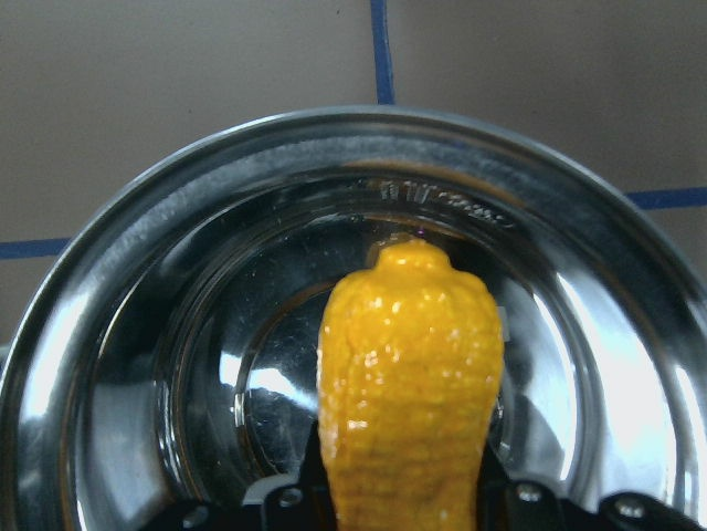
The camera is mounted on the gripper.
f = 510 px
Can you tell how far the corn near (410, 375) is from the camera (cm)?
13.4 centimetres.
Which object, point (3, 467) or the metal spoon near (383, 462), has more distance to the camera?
Not found.
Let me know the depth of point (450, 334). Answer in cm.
13.7 centimetres.
